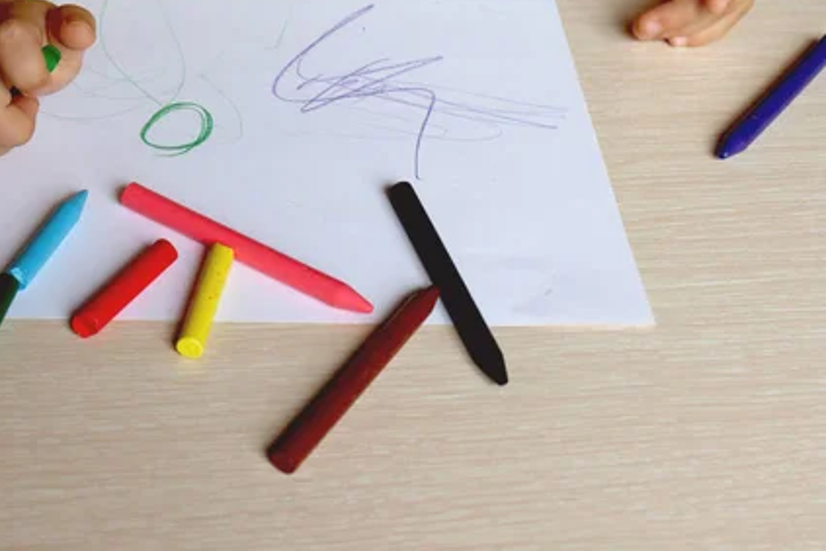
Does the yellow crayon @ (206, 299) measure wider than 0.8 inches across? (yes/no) No.
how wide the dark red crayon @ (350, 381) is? Approx. 0.4 inches.
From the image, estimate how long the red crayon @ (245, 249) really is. Approx. 3.4 inches.
